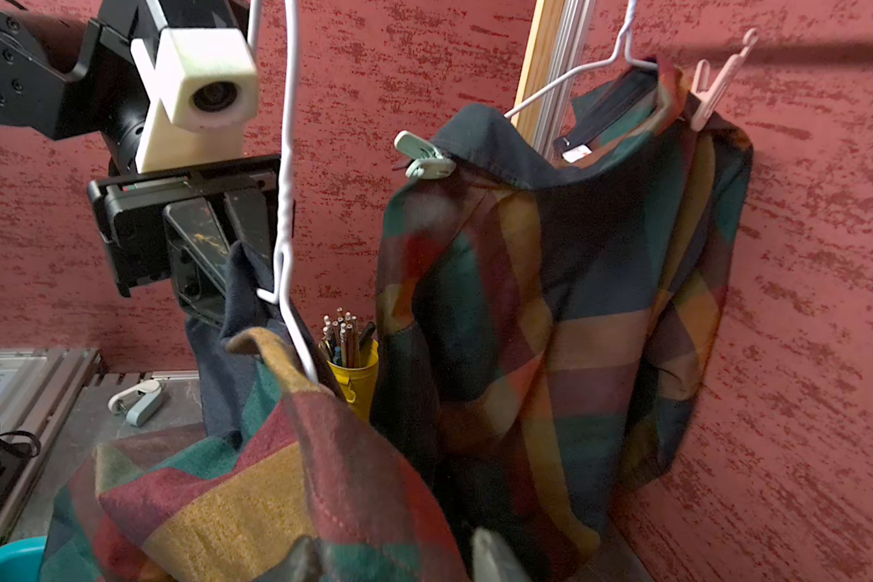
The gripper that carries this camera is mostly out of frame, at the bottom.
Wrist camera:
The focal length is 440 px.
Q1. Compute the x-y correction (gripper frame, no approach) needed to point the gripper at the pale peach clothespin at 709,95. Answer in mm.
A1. right by 267 millimetres and up by 77 millimetres

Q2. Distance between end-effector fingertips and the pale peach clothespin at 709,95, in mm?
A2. roughly 446 millimetres

